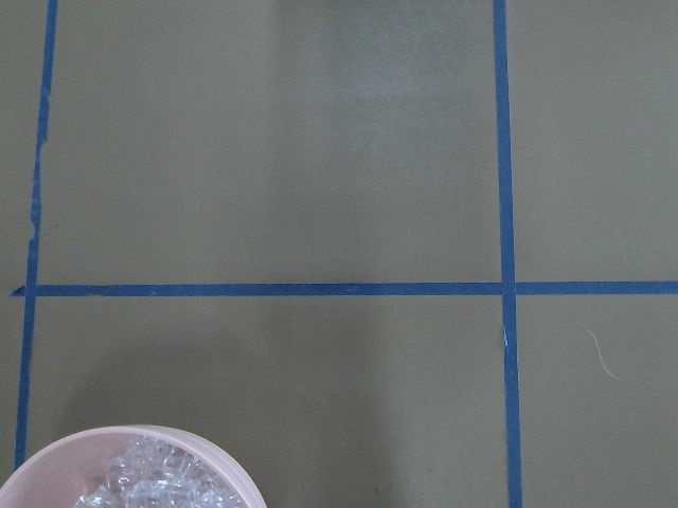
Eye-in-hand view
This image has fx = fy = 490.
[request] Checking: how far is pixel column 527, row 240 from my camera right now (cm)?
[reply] 38.6
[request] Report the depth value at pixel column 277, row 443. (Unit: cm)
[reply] 39.2
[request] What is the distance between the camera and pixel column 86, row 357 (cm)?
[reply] 41.7
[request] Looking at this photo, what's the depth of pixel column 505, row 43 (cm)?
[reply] 40.4
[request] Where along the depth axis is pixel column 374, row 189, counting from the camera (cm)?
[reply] 40.4
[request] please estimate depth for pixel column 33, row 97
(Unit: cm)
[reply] 44.7
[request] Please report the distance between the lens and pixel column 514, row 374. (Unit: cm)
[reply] 37.7
